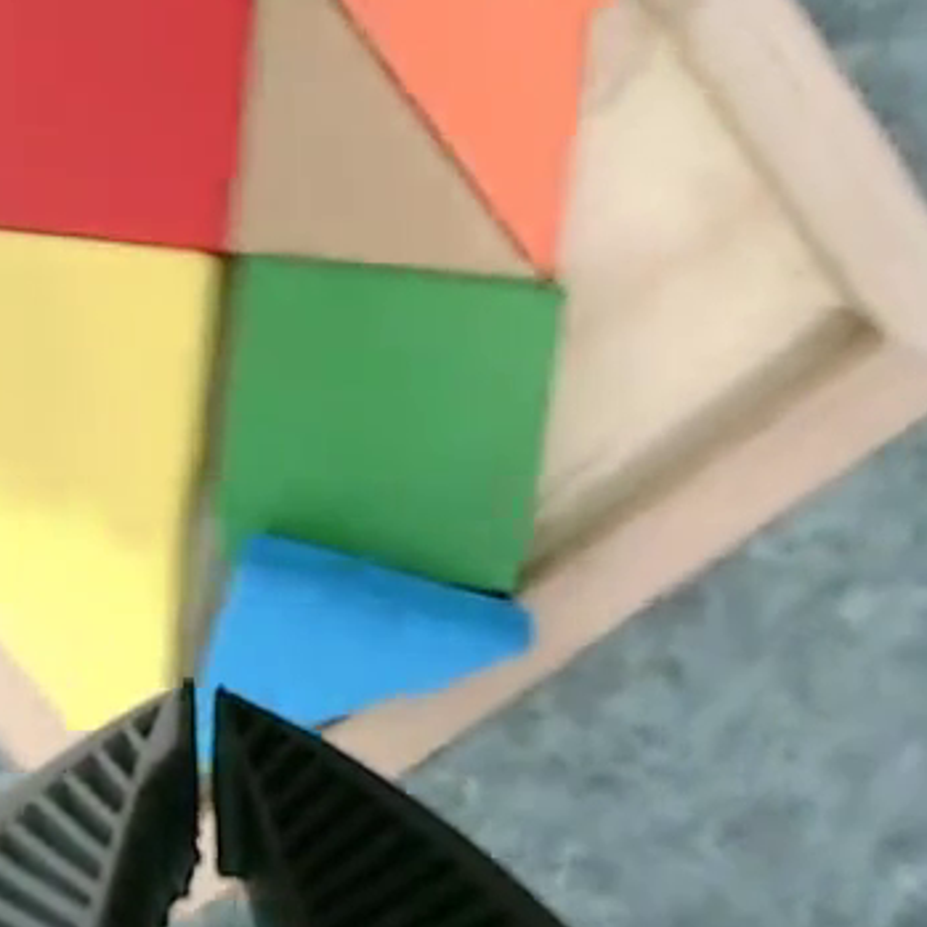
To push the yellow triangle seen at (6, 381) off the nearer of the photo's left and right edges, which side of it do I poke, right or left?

right

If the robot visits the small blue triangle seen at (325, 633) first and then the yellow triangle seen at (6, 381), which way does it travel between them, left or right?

left

